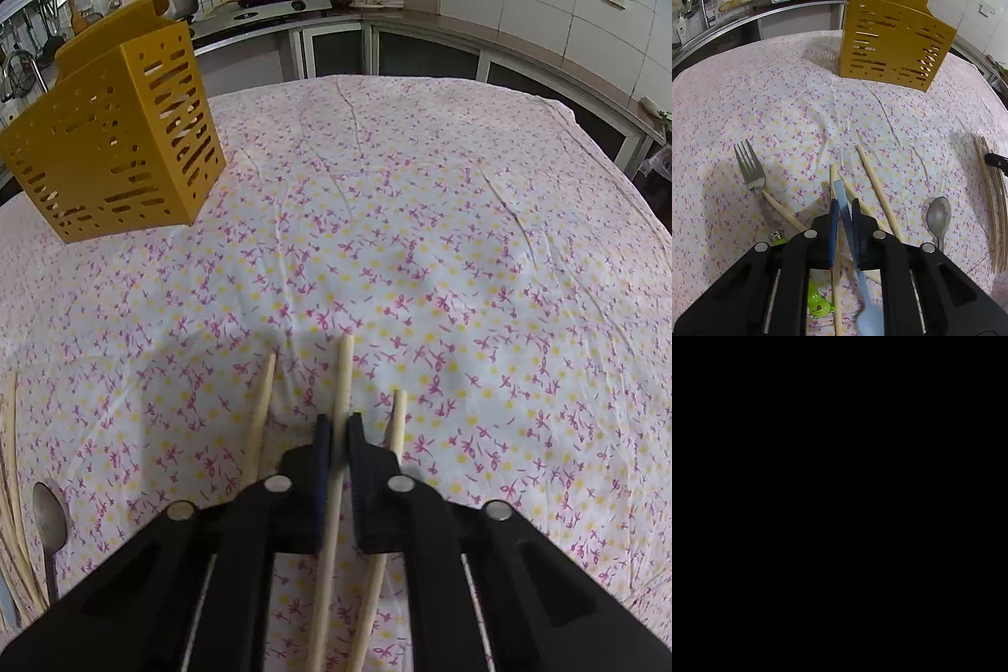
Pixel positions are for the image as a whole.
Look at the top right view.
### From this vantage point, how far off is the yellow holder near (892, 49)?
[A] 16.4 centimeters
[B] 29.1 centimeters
[A]

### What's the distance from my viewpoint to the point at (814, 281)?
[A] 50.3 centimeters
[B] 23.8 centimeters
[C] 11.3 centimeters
[C]

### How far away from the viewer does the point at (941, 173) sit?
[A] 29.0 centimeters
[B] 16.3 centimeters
[B]

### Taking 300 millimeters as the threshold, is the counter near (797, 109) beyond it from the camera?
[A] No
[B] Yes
[A]

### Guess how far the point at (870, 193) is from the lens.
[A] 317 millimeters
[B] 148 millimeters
[B]

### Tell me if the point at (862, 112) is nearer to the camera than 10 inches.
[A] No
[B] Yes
[B]

